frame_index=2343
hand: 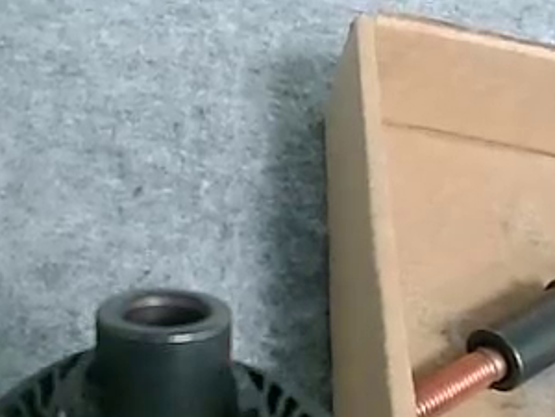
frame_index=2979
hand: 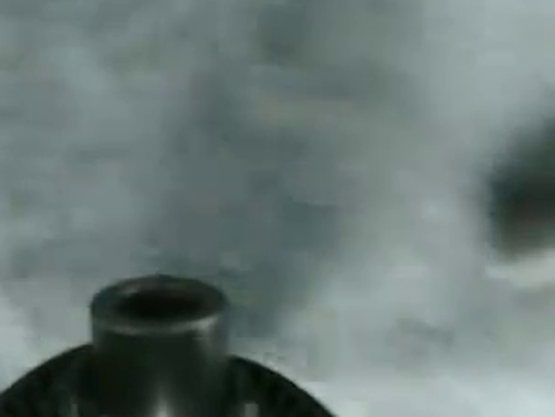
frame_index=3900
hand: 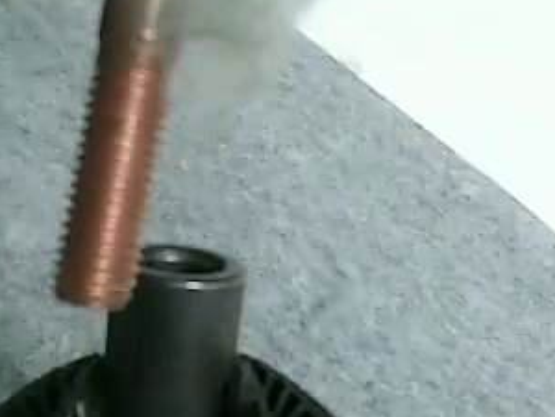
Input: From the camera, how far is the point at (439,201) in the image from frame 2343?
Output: It's 27 centimetres away.
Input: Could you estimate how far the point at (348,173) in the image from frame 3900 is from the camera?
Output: It's roughly 40 centimetres from the lens.
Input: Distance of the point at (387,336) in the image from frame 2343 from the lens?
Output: 18 centimetres.
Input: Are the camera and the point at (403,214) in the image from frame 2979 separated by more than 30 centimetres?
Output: No
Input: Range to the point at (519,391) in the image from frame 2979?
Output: It's roughly 14 centimetres from the lens.
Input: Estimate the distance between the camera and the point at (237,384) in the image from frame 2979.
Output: The camera is 12 centimetres from the point at (237,384) in the image from frame 2979.
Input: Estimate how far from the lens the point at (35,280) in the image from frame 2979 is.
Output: Somewhere near 12 centimetres.
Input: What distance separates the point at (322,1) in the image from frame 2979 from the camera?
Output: Depth: 12 centimetres.
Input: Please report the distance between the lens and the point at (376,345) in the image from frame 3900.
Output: About 32 centimetres from the camera.
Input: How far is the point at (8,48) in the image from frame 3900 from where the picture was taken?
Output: About 34 centimetres from the camera.
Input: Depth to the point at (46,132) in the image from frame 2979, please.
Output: Estimated at 12 centimetres.
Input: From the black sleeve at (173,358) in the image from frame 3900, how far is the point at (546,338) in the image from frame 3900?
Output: It's about 30 centimetres.
